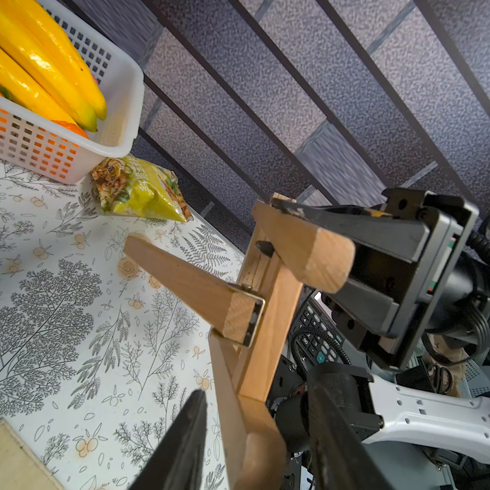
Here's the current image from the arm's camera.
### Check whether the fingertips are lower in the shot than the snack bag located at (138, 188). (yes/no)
yes

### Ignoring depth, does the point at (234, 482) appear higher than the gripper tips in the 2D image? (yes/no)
no

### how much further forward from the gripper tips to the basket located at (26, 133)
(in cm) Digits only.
25.5

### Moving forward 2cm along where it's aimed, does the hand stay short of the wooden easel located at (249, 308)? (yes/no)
yes

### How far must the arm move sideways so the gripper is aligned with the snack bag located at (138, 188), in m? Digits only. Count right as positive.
-0.165

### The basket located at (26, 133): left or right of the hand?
left

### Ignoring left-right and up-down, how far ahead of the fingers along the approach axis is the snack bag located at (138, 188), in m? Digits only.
0.319

